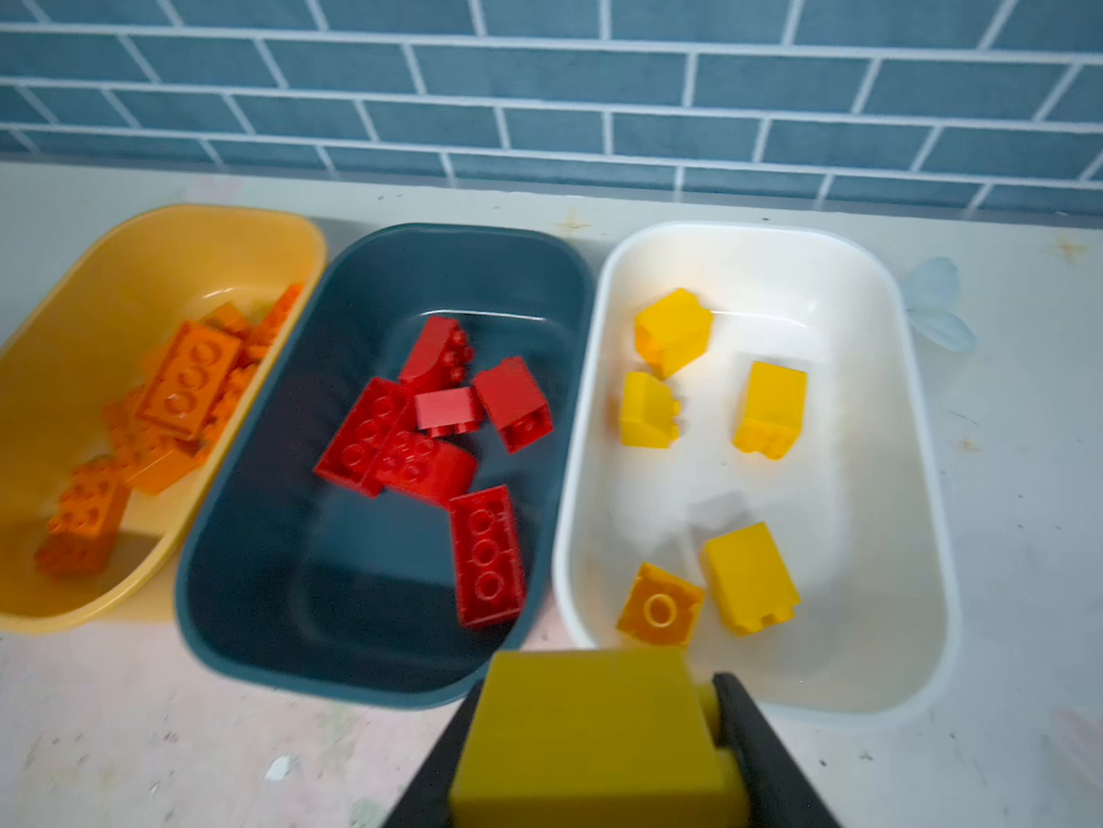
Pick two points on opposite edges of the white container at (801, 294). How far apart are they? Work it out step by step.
Physical size: about 16.6 cm
Edges: (572, 438), (939, 498)
Size in pixels = sqrt((939 - 572)^2 + (498 - 438)^2) = 372 px
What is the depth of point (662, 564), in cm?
26.0
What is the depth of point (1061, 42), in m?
0.301
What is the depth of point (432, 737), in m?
0.232
